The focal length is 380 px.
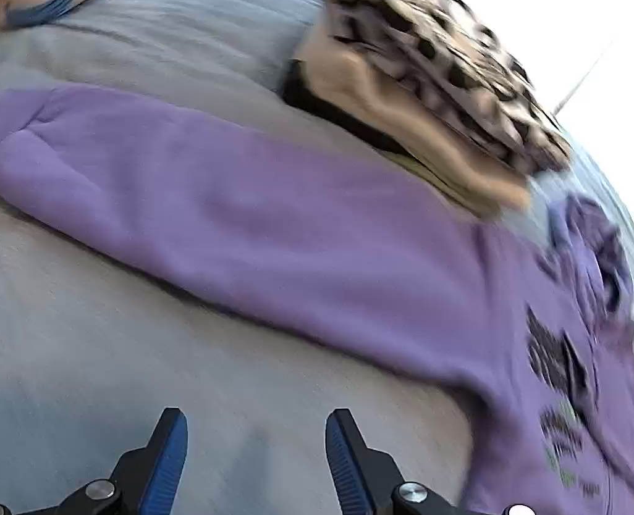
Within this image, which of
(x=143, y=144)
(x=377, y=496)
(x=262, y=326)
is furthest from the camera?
(x=143, y=144)

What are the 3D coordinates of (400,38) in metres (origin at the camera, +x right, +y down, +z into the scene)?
(0.078, -0.189, 0.283)

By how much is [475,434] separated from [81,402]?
0.226 metres

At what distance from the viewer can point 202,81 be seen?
1.025 feet

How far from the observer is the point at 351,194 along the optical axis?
27.9 centimetres

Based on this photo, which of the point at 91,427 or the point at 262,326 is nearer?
the point at 91,427

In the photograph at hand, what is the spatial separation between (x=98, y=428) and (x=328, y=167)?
23.9 centimetres

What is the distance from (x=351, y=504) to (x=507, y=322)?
0.254m

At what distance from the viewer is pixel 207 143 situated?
24.4 centimetres

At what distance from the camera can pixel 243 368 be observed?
0.169 meters

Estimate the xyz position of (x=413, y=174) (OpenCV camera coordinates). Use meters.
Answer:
(0.099, -0.087, 0.378)

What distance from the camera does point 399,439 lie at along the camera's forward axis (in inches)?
7.29

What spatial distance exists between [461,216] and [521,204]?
7.9 cm

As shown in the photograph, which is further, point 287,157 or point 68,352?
point 287,157

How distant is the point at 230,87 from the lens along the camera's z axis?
0.324m

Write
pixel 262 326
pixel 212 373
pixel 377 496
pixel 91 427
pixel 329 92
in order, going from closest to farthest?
1. pixel 377 496
2. pixel 91 427
3. pixel 212 373
4. pixel 262 326
5. pixel 329 92

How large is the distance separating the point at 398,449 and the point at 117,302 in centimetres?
16.2

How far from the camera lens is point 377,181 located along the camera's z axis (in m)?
0.308

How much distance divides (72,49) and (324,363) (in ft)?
1.215

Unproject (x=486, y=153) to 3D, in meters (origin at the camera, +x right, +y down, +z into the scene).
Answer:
(0.174, -0.110, 0.353)

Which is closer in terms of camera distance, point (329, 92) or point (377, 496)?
point (377, 496)

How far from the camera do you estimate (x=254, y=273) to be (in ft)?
0.634

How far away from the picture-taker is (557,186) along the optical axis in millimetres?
612
